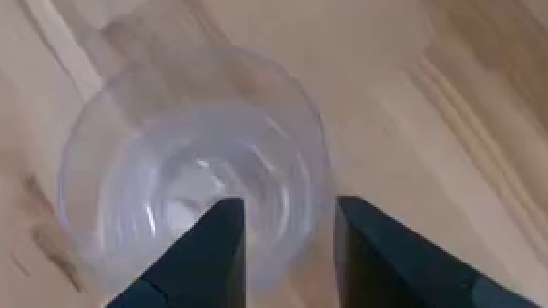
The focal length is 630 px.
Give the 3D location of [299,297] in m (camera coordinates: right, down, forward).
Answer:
(0.009, 0.054, 0.242)

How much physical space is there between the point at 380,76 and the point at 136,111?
103 millimetres

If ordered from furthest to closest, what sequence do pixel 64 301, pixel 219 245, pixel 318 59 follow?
pixel 318 59 → pixel 64 301 → pixel 219 245

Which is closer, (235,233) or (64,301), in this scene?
(235,233)

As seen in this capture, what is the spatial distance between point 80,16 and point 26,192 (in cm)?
8.0

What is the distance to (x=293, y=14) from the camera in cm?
27.0

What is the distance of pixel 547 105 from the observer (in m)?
0.26

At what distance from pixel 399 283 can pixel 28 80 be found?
0.743 ft

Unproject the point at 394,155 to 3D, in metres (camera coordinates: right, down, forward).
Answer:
(0.047, 0.000, 0.255)

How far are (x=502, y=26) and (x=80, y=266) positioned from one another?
0.20 meters

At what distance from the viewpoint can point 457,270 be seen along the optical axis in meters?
0.08

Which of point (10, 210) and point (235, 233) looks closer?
point (235, 233)

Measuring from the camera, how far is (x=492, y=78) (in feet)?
0.86

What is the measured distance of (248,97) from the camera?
0.26 metres

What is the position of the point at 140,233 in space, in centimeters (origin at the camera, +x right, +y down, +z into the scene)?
(-5.3, 3.1, 24.7)

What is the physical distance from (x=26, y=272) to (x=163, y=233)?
0.06 meters

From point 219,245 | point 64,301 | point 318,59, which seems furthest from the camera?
point 318,59

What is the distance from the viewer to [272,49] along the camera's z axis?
10.47 inches

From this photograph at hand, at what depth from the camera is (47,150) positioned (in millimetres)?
254

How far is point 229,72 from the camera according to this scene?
0.26m

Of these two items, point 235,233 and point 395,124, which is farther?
point 395,124

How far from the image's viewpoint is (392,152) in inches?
10.07

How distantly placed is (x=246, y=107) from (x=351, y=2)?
65 mm
